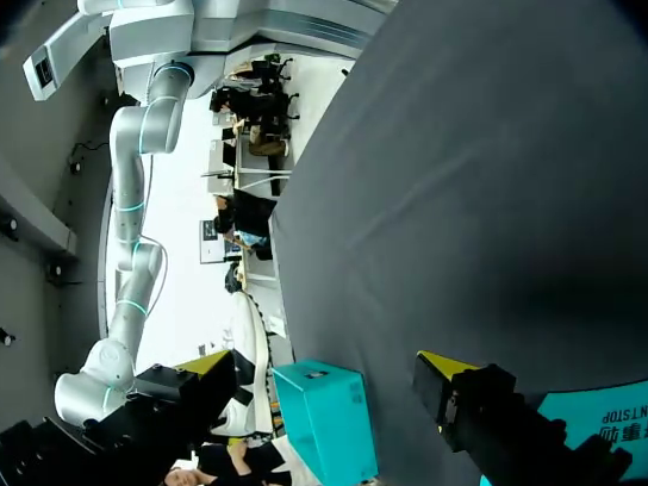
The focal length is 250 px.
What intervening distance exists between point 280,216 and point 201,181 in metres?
2.920

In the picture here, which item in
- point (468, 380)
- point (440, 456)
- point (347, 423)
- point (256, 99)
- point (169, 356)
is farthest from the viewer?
point (256, 99)

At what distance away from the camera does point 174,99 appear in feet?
1.541

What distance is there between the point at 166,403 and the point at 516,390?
32.6 centimetres

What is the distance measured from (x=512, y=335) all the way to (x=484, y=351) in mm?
48

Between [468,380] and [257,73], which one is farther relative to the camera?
[257,73]

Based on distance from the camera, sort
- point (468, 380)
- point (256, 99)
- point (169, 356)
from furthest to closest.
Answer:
1. point (256, 99)
2. point (169, 356)
3. point (468, 380)

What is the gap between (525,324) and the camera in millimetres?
195

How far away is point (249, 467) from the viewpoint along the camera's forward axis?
800 mm

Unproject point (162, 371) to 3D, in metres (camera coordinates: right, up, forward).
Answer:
(-0.056, -0.043, 0.066)

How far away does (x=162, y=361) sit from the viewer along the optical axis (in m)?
2.413

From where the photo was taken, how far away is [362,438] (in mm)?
444

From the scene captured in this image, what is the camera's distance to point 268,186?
3546 mm

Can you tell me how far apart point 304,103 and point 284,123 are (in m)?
0.659

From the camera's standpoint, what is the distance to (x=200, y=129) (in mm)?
3551

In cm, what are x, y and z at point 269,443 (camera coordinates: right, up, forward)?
(-30.1, -108.3, 102.4)

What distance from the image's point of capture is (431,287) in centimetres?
33.2

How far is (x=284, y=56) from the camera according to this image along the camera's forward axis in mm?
3508

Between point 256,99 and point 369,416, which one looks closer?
point 369,416

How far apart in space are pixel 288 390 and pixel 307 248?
49.2 centimetres

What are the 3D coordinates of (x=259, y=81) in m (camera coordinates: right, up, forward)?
(-0.900, 2.273, 2.917)

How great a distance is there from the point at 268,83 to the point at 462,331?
406.8cm

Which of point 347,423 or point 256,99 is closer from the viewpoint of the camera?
point 347,423
